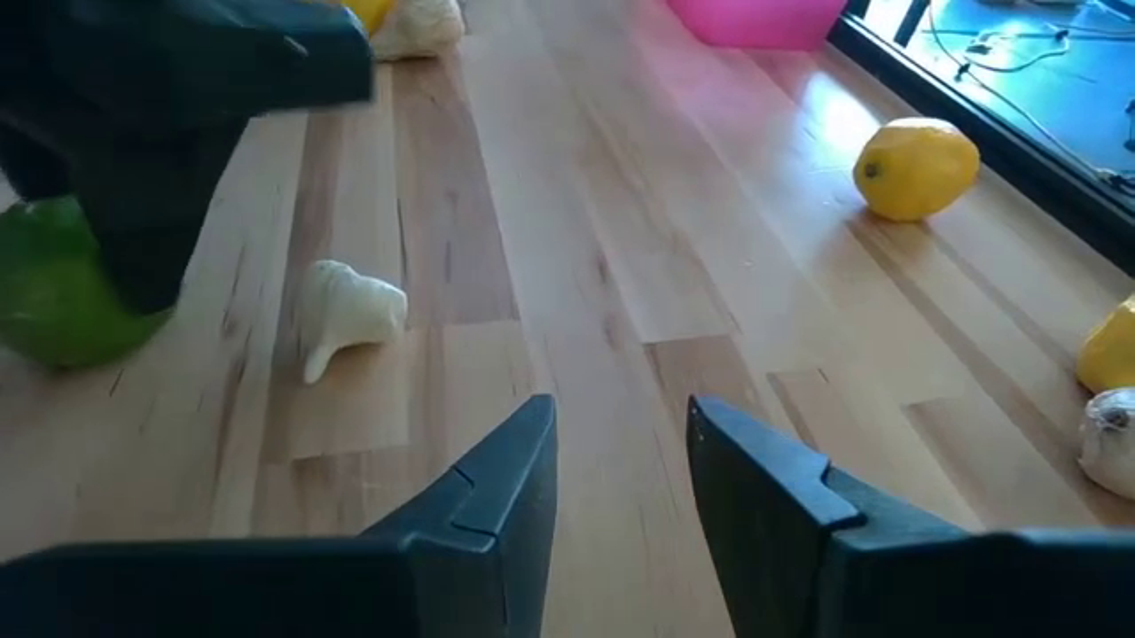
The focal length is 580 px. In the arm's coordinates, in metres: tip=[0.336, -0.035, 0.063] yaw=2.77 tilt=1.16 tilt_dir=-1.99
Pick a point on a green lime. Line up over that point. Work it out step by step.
Green lime: at (68, 326)
Going straight down, the gripper lands at: (586, 573)
Offset right in the image: about -0.157 m
Offset up in the image: about 0.053 m
Image right, in the arm's axes = (cos(yaw), sin(yaw)) = (cos(2.77), sin(2.77)) = (-0.932, 0.363)
Image up, in the arm's axes = (-sin(yaw), cos(yaw)) = (-0.363, -0.932)
Move = offset right * image right + offset up * image up = -0.157 * (-0.932, 0.363) + 0.053 * (-0.363, -0.932) = (0.127, -0.106) m
Target = tip + move = (0.336, -0.035) + (0.127, -0.106) = (0.463, -0.141) m
Distance to move = sqrt(0.127^2 + (-0.106)^2) = 0.165 m
Lined up before the move (within 0.02 m)? 0.165 >= 0.02, so no
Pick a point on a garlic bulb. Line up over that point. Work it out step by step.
Garlic bulb: at (352, 307)
Going straight down, the gripper lands at: (586, 573)
Offset right in the image: about -0.080 m
Offset up in the image: about 0.072 m
Image right, in the arm's axes = (cos(yaw), sin(yaw)) = (cos(2.77), sin(2.77)) = (-0.932, 0.363)
Image up, in the arm's axes = (-sin(yaw), cos(yaw)) = (-0.363, -0.932)
Move = offset right * image right + offset up * image up = -0.080 * (-0.932, 0.363) + 0.072 * (-0.363, -0.932) = (0.048, -0.096) m
Target = tip + move = (0.336, -0.035) + (0.048, -0.096) = (0.384, -0.131) m
Distance to move = sqrt(0.048^2 + (-0.096)^2) = 0.107 m
Lined up before the move (within 0.02 m)? 0.107 >= 0.02, so no
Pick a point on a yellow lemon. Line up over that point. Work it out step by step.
Yellow lemon: at (919, 160)
Going straight down, the gripper lands at: (586, 573)
Offset right in the image: about 0.157 m
Offset up in the image: about 0.188 m
Image right, in the arm's axes = (cos(yaw), sin(yaw)) = (cos(2.77), sin(2.77)) = (-0.932, 0.363)
Image up, in the arm's axes = (-sin(yaw), cos(yaw)) = (-0.363, -0.932)
Move = offset right * image right + offset up * image up = 0.157 * (-0.932, 0.363) + 0.188 * (-0.363, -0.932) = (-0.215, -0.118) m
Target = tip + move = (0.336, -0.035) + (-0.215, -0.118) = (0.121, -0.153) m
Distance to move = sqrt((-0.215)^2 + (-0.118)^2) = 0.245 m
Lined up before the move (within 0.02 m)? 0.245 >= 0.02, so no
